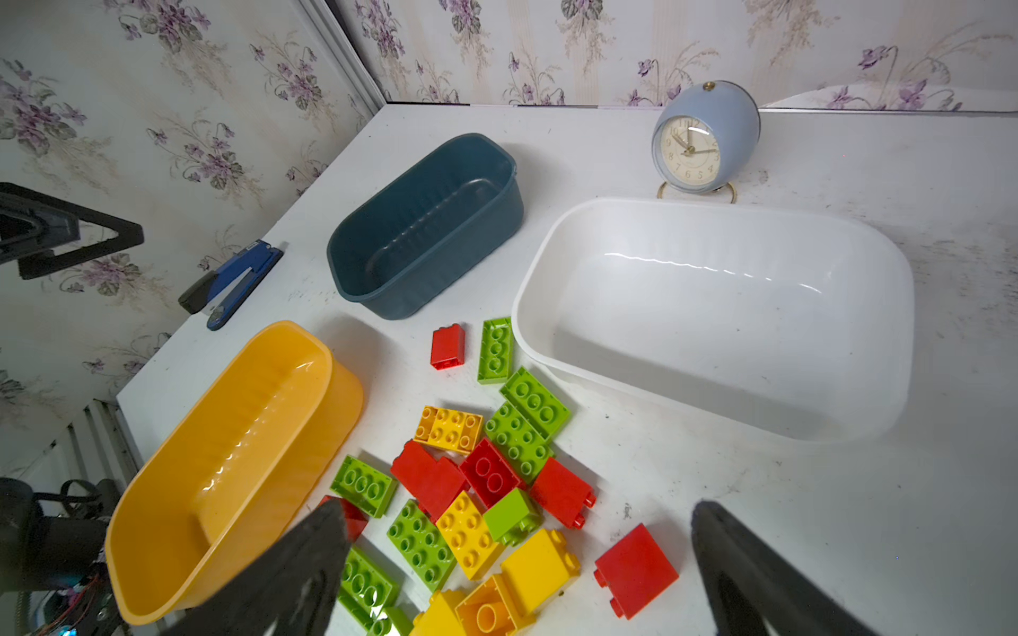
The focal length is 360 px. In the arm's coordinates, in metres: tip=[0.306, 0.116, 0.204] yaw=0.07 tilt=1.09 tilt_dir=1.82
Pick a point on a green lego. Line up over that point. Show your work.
Green lego: at (422, 546)
Where the gripper would land: (606, 551)
Error right in the picture ≈ -0.144 m
Error up in the picture ≈ 0.006 m
Picture right, in the arm's axes = (cos(yaw), sin(yaw)) = (cos(0.07), sin(0.07)) = (0.998, 0.070)
Picture up, in the arm's axes = (-sin(yaw), cos(yaw)) = (-0.070, 0.998)
Move = error right · picture right + error up · picture up = -0.144 · (0.998, 0.070) + 0.006 · (-0.070, 0.998) = (-0.144, -0.004) m
New position = tip + move = (0.306, 0.116) + (-0.144, -0.004) = (0.162, 0.112) m
Length of the move = √((-0.144)² + (-0.004)²) = 0.144 m
Lined up already (within 0.02 m)? 0.144 ≥ 0.02, so no
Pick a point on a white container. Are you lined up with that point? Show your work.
White container: at (744, 312)
Where the gripper would land: (606, 551)
Error right in the picture ≈ 0.136 m
Error up in the picture ≈ 0.156 m
Picture right, in the arm's axes = (cos(yaw), sin(yaw)) = (cos(0.07), sin(0.07)) = (0.998, 0.070)
Picture up, in the arm's axes = (-sin(yaw), cos(yaw)) = (-0.070, 0.998)
Move = error right · picture right + error up · picture up = 0.136 · (0.998, 0.070) + 0.156 · (-0.070, 0.998) = (0.125, 0.165) m
New position = tip + move = (0.306, 0.116) + (0.125, 0.165) = (0.431, 0.281) m
Length of the move = √(0.125² + 0.165²) = 0.207 m
Lined up (within 0.02 m)? 0.207 ≥ 0.02, so no
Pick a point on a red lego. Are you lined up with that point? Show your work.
Red lego: at (634, 571)
Where the gripper would land: (606, 551)
Error right in the picture ≈ 0.018 m
Error up in the picture ≈ -0.010 m
Picture right, in the arm's axes = (cos(yaw), sin(yaw)) = (cos(0.07), sin(0.07)) = (0.998, 0.070)
Picture up, in the arm's axes = (-sin(yaw), cos(yaw)) = (-0.070, 0.998)
Move = error right · picture right + error up · picture up = 0.018 · (0.998, 0.070) + (-0.010) · (-0.070, 0.998) = (0.019, -0.009) m
New position = tip + move = (0.306, 0.116) + (0.019, -0.009) = (0.325, 0.107) m
Length of the move = √(0.019² + (-0.009)²) = 0.021 m
Lined up (within 0.02 m)? 0.021 ≥ 0.02, so no
